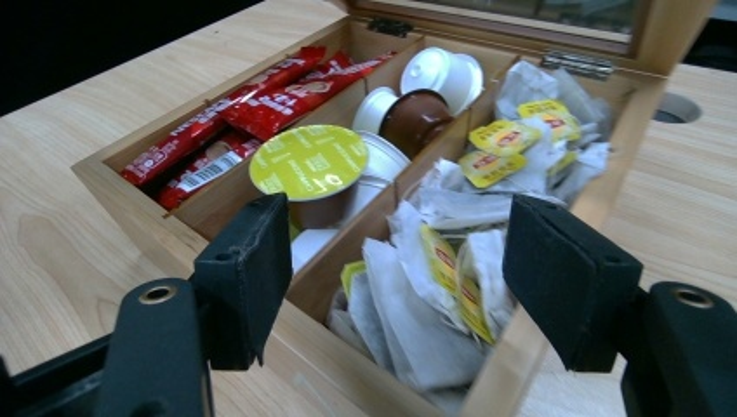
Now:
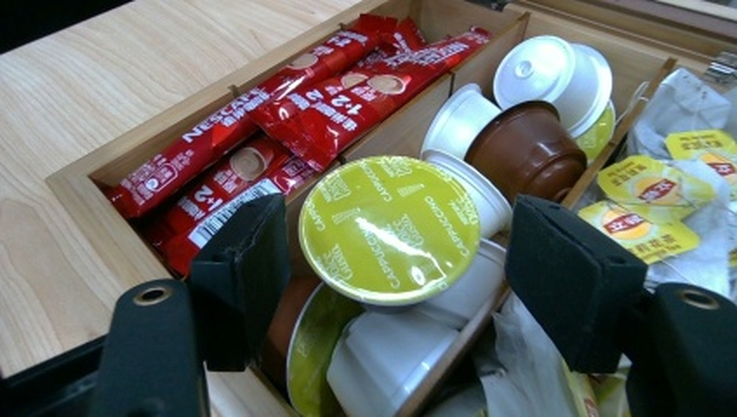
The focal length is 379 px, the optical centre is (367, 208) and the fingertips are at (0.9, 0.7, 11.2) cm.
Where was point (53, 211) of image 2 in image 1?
[63, 219]
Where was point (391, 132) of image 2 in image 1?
[321, 117]
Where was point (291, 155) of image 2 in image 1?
[248, 138]
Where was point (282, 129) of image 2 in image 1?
[240, 119]
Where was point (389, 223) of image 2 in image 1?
[309, 159]
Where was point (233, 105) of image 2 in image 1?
[206, 110]
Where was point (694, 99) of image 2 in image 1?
[535, 81]
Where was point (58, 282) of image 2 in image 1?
[71, 268]
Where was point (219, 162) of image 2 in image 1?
[198, 150]
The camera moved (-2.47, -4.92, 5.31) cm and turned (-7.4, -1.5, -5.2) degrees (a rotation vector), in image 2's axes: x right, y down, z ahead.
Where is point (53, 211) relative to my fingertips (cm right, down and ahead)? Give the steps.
Same point in image 1: (63, 219)
Lens distortion: small
With the camera's turn undone = (63, 219) rotated by (7.4, 1.5, 5.2) degrees = (79, 143)
Parallax in y = 143 - 211 = -68 px
Pixels from centre = 143 - 208 = -65 px
Depth = (focal length * move down - pixels from centre * move ahead) / parallax = (379 * (-4.92) - (-65) * 5.31) / (-68) = (-1864.68 - (-345.15)) / (-68) = -1519.53 / (-68) = 22.3 cm
Right of the camera ≈ -18.7 cm
Down from the camera ≈ 0.2 cm
From the fingertips = (right, down, depth) - fingertips = (-18.7, 0.2, 22.3) - (0.9, 0.7, 11.2) = (-19.6, -0.5, 11.1) cm
Would closing now pinch that exact spot? no
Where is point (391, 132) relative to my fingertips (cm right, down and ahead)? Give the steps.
Same point in image 1: (321, 117)
Lens distortion: small
With the camera's turn undone = (321, 117) rotated by (7.4, 1.5, 5.2) degrees = (340, 60)
Parallax in y = 60 - 132 = -72 px
Pixels from centre = 60 - 208 = -148 px
Depth = (focal length * move down - pixels from centre * move ahead) / parallax = (379 * (-4.92) - (-148) * 5.31) / (-72) = (-1864.68 - (-785.88)) / (-72) = -1078.8 / (-72) = 15.0 cm
Right of the camera = (x - centre x) * depth / focal length = (391 - 367) * 15.0 / 379 = 0.9 cm
Down from the camera = (y - centre y) * depth / focal length = (132 - 208) * 15.0 / 379 = -3.0 cm
From the fingertips = (right, down, depth) - fingertips = (0.9, -3.0, 15.0) - (0.9, 0.7, 11.2) = (0.0, -3.7, 3.8) cm
Would closing now pinch that exact spot? no
